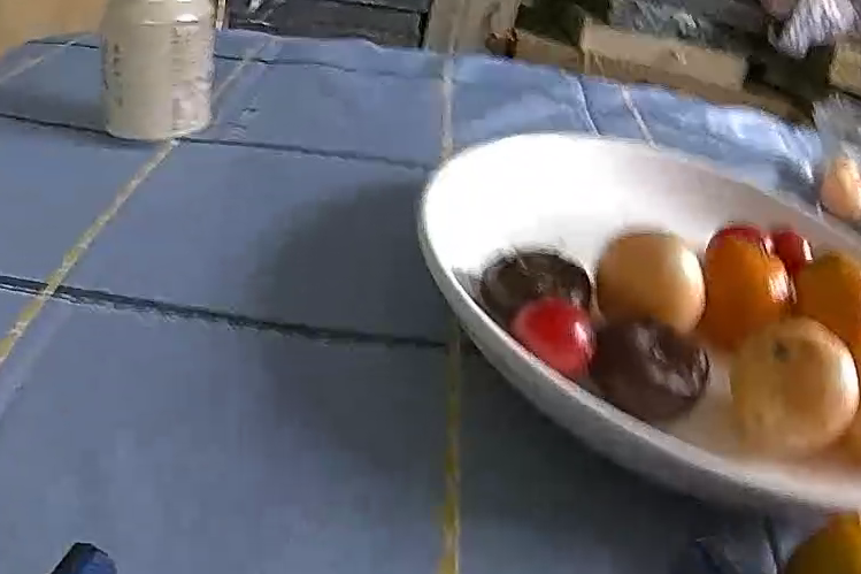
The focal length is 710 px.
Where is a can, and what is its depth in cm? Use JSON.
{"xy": [160, 21], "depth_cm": 32.9}
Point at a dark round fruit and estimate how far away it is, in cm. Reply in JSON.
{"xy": [645, 369], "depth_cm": 21.9}
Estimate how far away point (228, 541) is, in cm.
18.1
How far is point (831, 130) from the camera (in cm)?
44.9
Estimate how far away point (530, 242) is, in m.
0.315
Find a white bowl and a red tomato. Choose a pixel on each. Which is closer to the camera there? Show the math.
White bowl: at (562, 192), depth ~ 34.2 cm
Red tomato: at (550, 328), depth ~ 22.1 cm
Compare the depths: 22.1 < 34.2
Closer to the camera: red tomato
